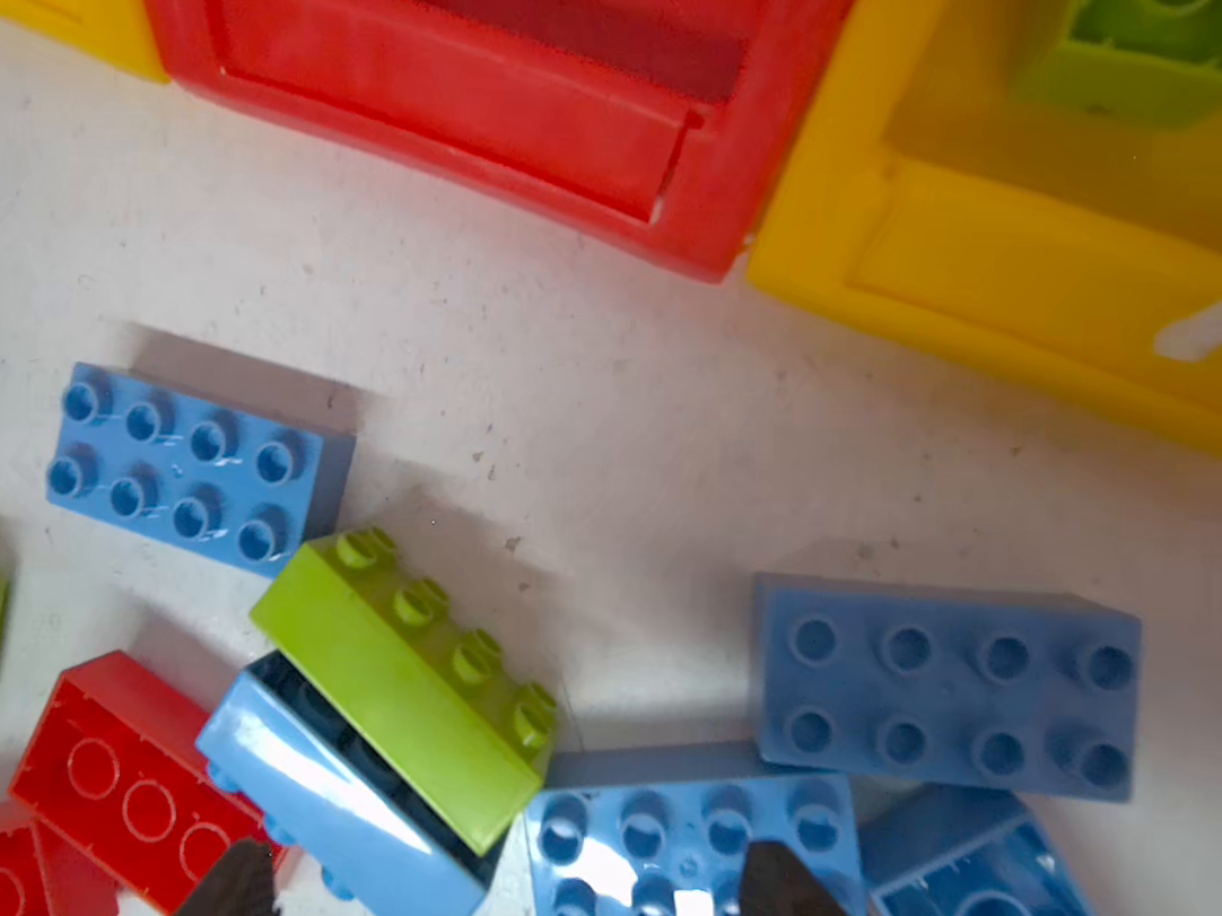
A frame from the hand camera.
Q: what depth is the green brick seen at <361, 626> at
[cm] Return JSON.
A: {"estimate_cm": 14.9}
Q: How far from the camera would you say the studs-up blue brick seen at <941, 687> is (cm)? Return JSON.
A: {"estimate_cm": 13.9}
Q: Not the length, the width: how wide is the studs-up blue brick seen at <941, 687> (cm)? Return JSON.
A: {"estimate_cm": 3.3}
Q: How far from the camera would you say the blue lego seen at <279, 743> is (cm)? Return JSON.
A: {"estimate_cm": 15.3}
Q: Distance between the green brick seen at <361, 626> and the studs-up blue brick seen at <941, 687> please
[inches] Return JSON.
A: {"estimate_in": 4.3}
